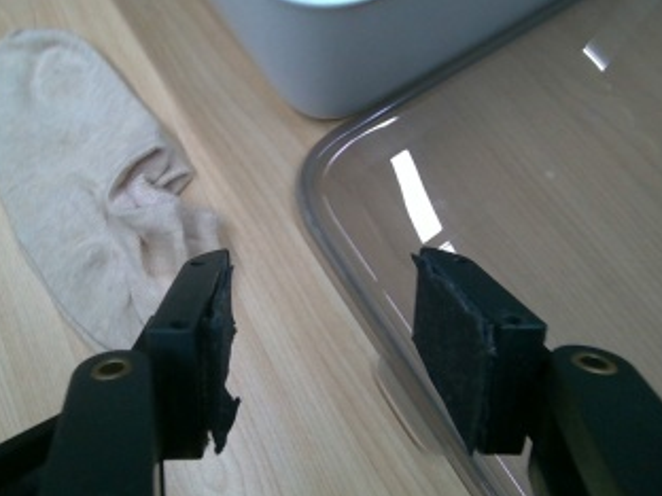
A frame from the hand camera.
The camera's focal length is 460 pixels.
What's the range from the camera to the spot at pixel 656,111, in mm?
Somewhere near 223 millimetres.
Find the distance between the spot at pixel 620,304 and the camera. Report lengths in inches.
Approximately 7.8 inches.
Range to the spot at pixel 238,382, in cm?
I'd say 18.9 centimetres.
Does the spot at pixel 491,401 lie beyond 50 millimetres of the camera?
Yes.
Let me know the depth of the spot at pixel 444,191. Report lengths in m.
The camera is 0.212 metres from the spot at pixel 444,191.
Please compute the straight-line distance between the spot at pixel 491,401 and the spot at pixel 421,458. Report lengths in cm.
approx 12.1 centimetres
